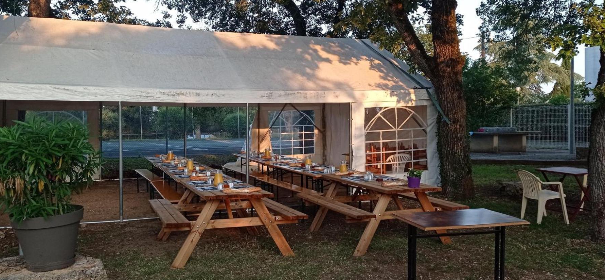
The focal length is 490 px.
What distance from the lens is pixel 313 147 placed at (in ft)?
35.1

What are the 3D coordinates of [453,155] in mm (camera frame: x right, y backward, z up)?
(2449, -8004, -253)

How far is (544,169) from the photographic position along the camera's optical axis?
680cm

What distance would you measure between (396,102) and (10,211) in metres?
5.91

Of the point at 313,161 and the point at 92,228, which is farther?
the point at 313,161

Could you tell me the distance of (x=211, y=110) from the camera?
17.8 m

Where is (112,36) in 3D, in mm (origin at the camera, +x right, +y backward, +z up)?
(-3019, -7705, 1644)

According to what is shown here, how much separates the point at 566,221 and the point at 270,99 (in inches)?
162

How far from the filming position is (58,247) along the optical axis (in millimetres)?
3576

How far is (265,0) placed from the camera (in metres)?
14.6

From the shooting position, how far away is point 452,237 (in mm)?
5618

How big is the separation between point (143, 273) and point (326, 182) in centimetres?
607

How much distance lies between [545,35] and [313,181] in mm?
5041

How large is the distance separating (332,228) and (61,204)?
3296 millimetres

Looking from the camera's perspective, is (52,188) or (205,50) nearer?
(52,188)

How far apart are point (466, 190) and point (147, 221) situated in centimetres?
493

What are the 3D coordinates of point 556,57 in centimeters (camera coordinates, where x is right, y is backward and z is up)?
(249, -485, 81)

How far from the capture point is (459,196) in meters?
7.97

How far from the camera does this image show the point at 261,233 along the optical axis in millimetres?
5764

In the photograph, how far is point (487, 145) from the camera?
16524 millimetres

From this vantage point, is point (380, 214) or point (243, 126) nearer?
point (380, 214)

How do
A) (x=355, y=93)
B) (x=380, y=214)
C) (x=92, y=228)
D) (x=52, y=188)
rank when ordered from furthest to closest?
1. (x=355, y=93)
2. (x=92, y=228)
3. (x=380, y=214)
4. (x=52, y=188)

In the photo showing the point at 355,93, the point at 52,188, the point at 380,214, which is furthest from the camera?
the point at 355,93
